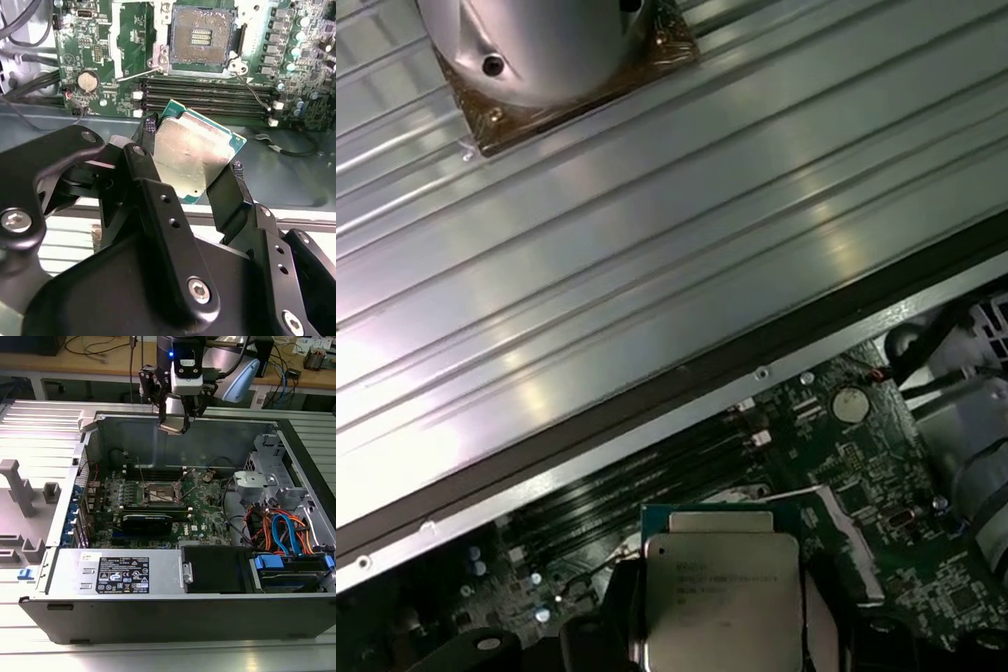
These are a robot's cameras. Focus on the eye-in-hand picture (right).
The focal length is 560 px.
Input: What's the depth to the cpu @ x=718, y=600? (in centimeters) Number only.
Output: 14.9
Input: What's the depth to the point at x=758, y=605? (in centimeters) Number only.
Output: 14.8
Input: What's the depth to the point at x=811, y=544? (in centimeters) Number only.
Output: 30.7
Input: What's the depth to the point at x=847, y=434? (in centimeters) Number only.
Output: 31.4
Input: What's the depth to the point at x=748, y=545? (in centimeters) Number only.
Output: 15.1
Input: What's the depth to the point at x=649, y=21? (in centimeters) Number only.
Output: 35.6
